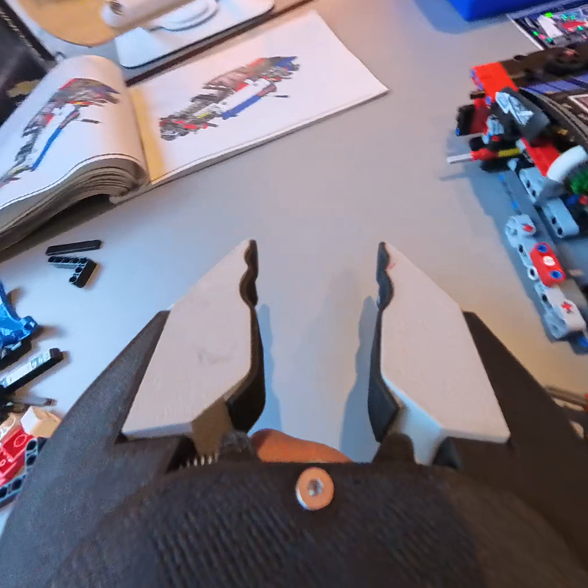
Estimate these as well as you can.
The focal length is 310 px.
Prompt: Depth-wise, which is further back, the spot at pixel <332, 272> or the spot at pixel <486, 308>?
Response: The spot at pixel <332, 272>.

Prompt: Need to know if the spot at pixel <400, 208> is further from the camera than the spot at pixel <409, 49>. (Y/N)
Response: N.

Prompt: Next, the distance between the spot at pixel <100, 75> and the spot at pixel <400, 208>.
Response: 33.3 centimeters.

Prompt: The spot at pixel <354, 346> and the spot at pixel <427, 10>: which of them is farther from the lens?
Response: The spot at pixel <427, 10>.

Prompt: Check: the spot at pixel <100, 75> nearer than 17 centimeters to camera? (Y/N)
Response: N.

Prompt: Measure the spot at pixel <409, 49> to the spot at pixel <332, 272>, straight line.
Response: 26.7 centimeters.

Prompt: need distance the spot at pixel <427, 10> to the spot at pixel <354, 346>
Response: 39.1 centimeters.

